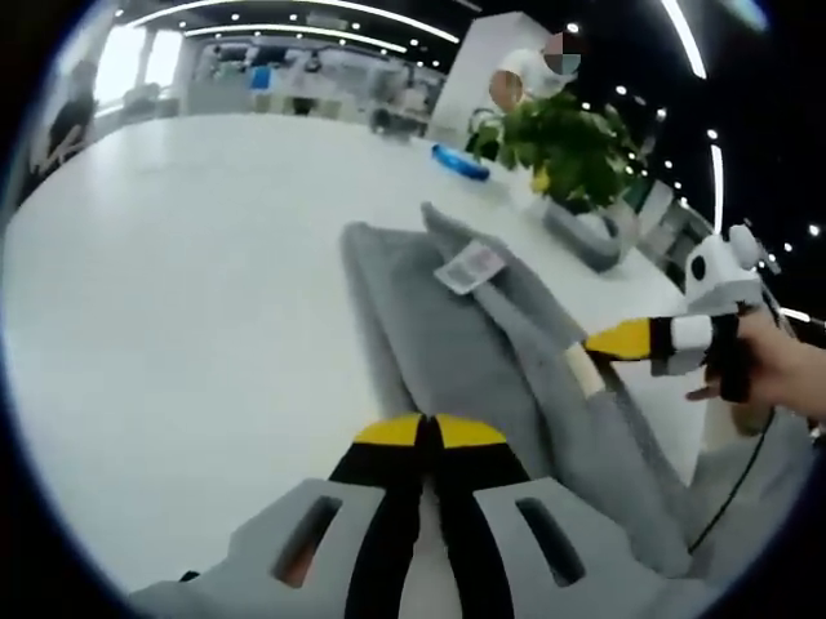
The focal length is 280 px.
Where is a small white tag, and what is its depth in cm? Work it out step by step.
Pixel: (478, 263)
Opposite edges: (458, 255), (481, 283)
Size in pixels = sqrt((481 - 458)^2 + (283 - 255)^2) = 36 px
Actual size: about 2.8 cm
Distance = focal length * actual size / size in pixels = 280 * 2.8 / 36 = 21.8 cm
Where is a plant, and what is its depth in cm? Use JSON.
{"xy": [574, 148], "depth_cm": 39.4}
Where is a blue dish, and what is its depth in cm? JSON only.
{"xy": [454, 160], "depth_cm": 62.6}
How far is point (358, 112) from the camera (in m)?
2.127
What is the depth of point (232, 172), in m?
0.271
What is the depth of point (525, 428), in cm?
12.9
